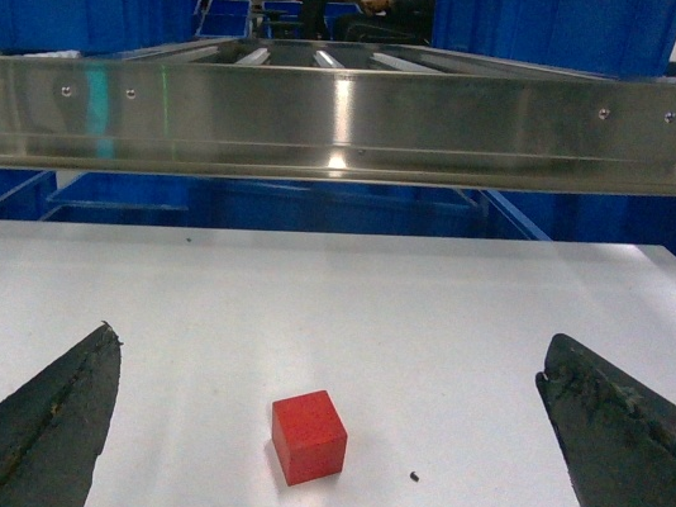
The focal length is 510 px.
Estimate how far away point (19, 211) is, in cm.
126.1
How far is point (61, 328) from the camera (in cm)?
40.7
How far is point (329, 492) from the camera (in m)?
0.29
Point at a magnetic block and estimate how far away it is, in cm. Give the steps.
Position in the image: (310, 436)
Edges: (298, 396), (320, 476)
Size in pixels = sqrt((320 - 298)^2 + (476 - 396)^2) = 83 px
Actual size: about 4.7 cm
Distance = focal length * actual size / size in pixels = 510 * 4.7 / 83 = 28.9 cm
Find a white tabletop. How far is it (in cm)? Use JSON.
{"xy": [248, 295], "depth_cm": 45.1}
